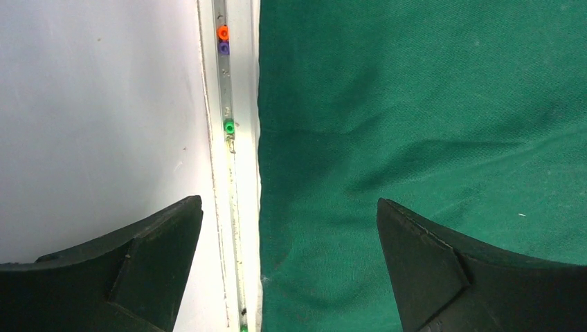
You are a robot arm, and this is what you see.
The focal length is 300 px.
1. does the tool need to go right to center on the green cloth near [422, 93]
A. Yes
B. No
A.
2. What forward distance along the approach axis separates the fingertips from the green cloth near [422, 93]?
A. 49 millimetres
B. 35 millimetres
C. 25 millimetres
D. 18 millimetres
A.
